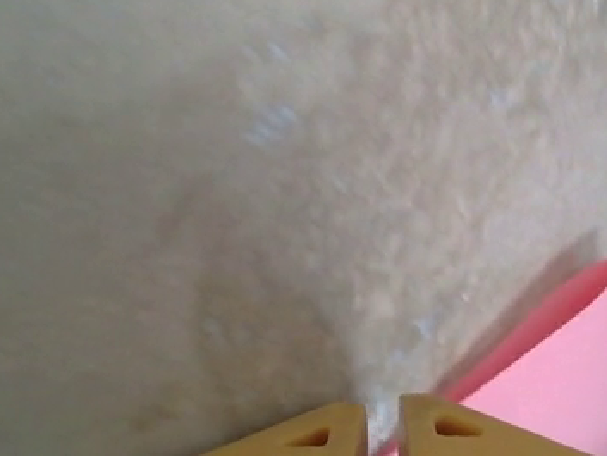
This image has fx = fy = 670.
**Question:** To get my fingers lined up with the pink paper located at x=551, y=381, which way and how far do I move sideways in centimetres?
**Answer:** About 3.5 cm to the right, I think.

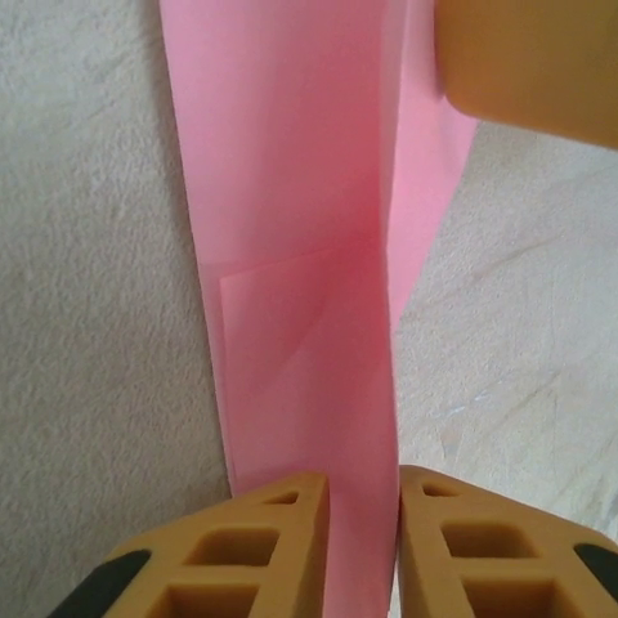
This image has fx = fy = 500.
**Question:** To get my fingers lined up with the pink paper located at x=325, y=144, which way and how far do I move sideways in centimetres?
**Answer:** About 0.6 cm to the left, I think.

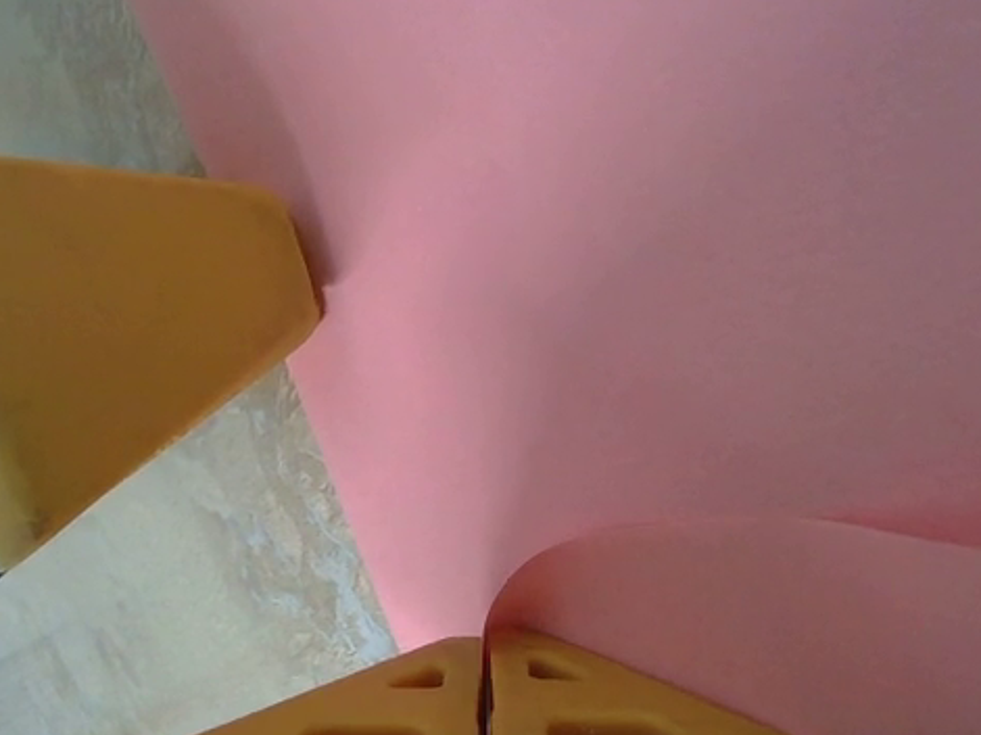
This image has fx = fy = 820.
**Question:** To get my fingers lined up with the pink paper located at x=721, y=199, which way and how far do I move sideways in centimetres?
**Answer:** About 1.5 cm to the right, I think.

